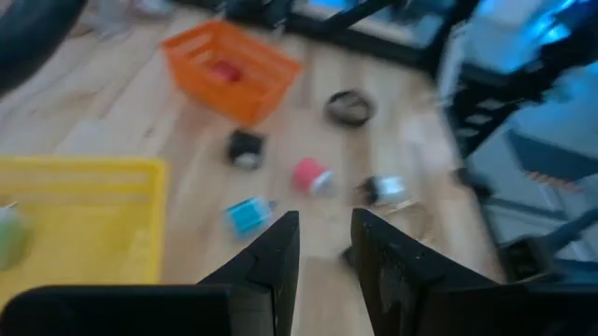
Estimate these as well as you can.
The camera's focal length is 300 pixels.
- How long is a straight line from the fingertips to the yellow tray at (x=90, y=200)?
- About 10.0 inches.
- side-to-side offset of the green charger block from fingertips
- Left: 8.9 inches.
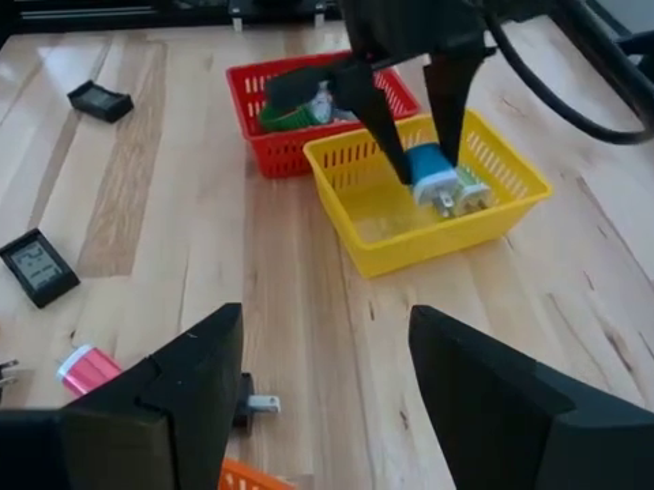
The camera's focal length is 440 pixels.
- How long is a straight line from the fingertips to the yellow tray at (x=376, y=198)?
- About 11.5 inches.
